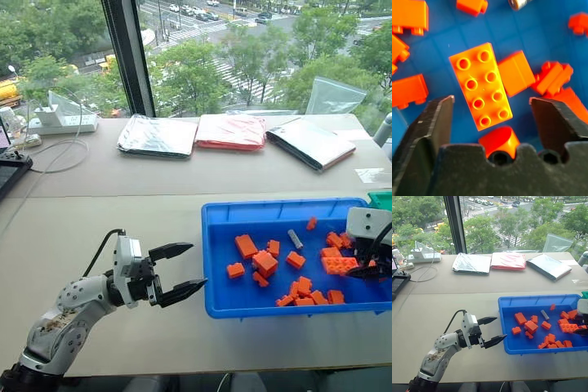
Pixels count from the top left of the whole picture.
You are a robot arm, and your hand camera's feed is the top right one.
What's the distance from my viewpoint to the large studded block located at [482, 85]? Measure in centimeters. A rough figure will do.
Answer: about 11 centimeters
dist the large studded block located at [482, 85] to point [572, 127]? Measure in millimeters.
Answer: about 62 millimeters
